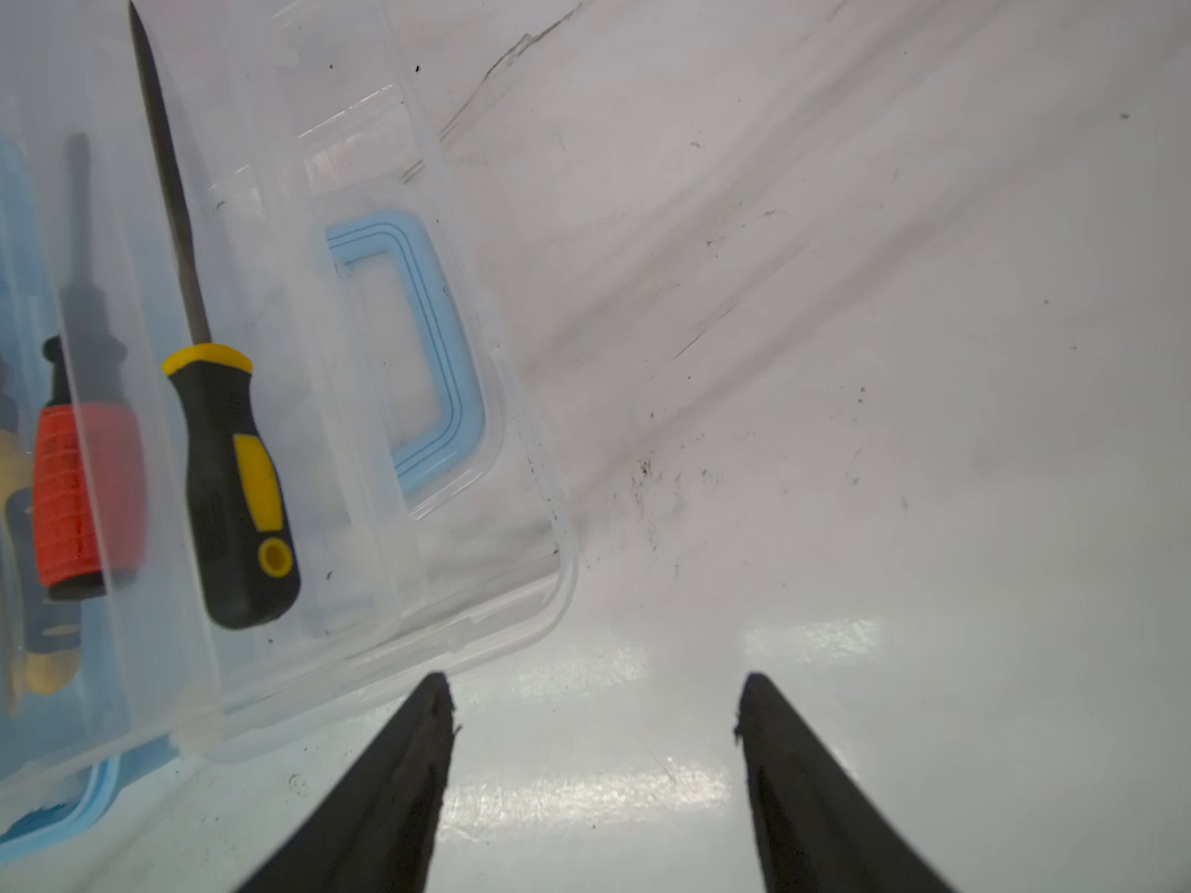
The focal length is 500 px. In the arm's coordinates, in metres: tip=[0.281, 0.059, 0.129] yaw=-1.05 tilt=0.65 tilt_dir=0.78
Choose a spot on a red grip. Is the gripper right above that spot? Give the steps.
Red grip: at (67, 544)
Spot straight below the gripper: (640, 597)
Gap right in the image ≈ -0.115 m
Gap up in the image ≈ 0.028 m
Image right, in the arm's axes = (cos(yaw), sin(yaw)) = (cos(-1.05), sin(-1.05)) = (0.498, -0.867)
Image up, in the arm's axes = (-sin(yaw), cos(yaw)) = (0.867, 0.498)
Move = gap right · image right + gap up · image up = -0.115 · (0.498, -0.867) + 0.028 · (0.867, 0.498) = (-0.033, 0.114) m
Target = tip + move = (0.281, 0.059) + (-0.033, 0.114) = (0.248, 0.173) m
Length of the move = √((-0.033)² + 0.114²) = 0.119 m
Lined up (within 0.02 m)? 0.119 ≥ 0.02, so no
